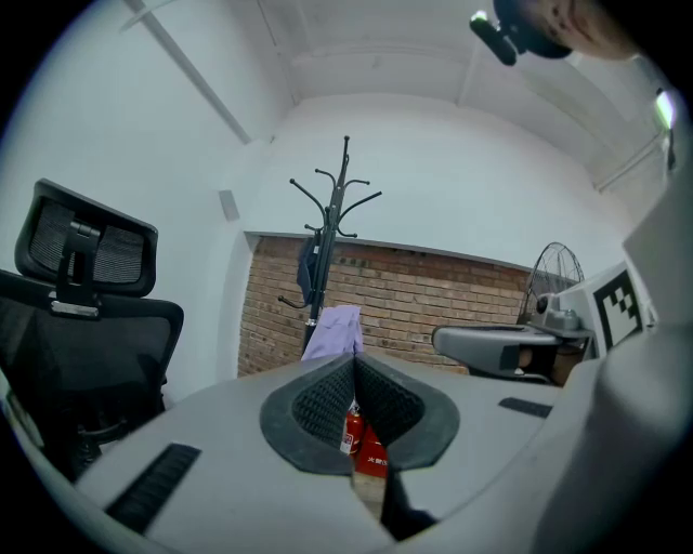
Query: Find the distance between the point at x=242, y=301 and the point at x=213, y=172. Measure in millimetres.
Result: 940 mm.
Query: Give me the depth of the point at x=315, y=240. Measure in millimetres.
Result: 625 mm.
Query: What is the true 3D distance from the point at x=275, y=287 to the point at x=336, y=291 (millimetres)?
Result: 441 mm.
